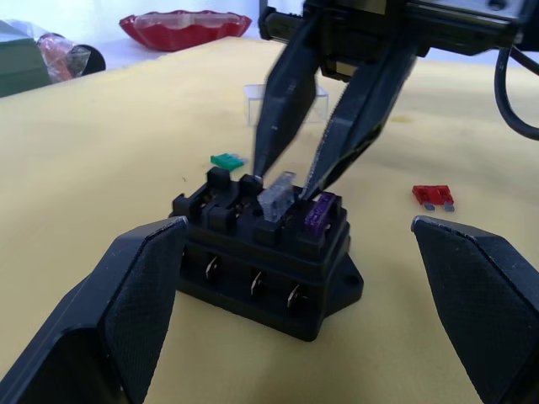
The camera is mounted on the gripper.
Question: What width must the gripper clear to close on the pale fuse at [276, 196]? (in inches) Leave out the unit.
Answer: 0.4

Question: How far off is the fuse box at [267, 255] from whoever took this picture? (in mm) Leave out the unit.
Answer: 118

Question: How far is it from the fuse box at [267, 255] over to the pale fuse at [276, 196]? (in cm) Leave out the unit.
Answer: 2.2

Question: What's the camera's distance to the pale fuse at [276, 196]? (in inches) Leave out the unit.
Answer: 4.8

